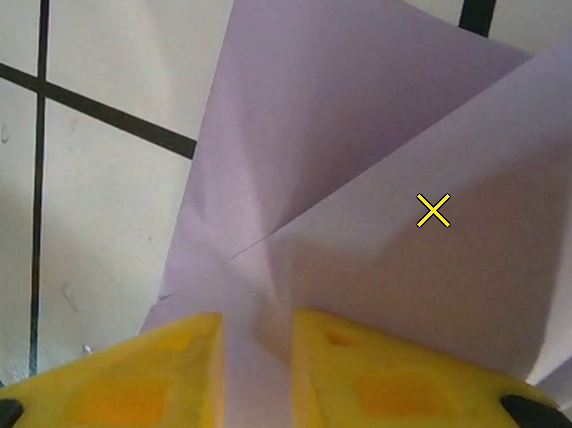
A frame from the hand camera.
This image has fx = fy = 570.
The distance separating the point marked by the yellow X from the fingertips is 37 mm.
